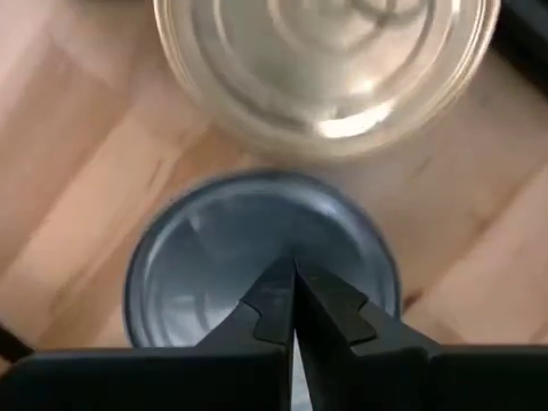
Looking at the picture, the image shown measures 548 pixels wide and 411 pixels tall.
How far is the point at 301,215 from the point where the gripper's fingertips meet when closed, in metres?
0.02

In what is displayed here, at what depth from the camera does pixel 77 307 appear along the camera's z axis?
0.473 ft

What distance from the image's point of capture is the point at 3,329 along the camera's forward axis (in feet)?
0.47

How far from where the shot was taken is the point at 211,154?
14.0cm

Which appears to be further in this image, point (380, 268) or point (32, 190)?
point (32, 190)

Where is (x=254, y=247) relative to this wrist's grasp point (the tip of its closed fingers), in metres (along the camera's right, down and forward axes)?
(-0.012, -0.007, 0.002)

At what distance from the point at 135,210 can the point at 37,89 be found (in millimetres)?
57

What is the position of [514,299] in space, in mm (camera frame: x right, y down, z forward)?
(95, 37, 150)

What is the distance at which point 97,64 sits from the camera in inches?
5.27

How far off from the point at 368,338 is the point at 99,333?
124mm

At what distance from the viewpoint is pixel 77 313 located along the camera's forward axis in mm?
144

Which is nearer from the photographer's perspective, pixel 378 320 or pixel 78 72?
pixel 378 320

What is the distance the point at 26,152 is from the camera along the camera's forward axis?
13.7cm

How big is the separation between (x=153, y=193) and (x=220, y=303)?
54 millimetres

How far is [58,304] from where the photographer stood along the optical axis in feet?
0.47

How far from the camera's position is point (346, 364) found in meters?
0.06

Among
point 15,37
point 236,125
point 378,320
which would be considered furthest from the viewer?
point 15,37

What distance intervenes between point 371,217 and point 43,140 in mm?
128

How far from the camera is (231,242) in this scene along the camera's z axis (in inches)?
4.40

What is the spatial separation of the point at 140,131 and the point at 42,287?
0.07m

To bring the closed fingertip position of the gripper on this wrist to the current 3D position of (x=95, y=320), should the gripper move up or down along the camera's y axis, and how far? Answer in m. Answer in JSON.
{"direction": "down", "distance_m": 0.027}

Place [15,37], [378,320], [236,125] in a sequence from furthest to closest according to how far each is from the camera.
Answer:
[15,37] → [236,125] → [378,320]

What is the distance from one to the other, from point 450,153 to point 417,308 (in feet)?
0.20

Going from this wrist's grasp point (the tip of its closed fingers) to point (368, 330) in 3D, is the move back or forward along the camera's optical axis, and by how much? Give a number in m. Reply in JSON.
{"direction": "back", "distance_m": 0.045}

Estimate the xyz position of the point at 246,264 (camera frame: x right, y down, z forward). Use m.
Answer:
(-0.009, 0.018, 0.112)

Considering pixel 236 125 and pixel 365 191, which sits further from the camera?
pixel 365 191

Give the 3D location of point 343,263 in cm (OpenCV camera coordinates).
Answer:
(2.1, 1.7, 11.2)
